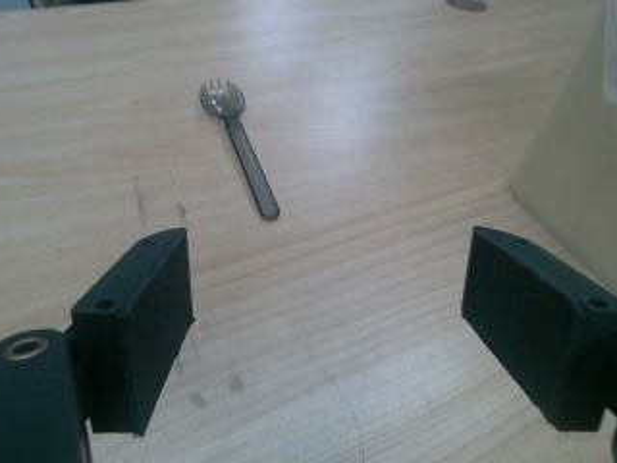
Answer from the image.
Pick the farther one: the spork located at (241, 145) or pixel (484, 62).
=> pixel (484, 62)
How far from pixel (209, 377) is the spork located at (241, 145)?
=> 5.9in
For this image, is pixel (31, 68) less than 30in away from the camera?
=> yes
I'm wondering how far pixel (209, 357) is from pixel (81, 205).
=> 4.8in
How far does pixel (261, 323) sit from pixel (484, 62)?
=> 13.5in
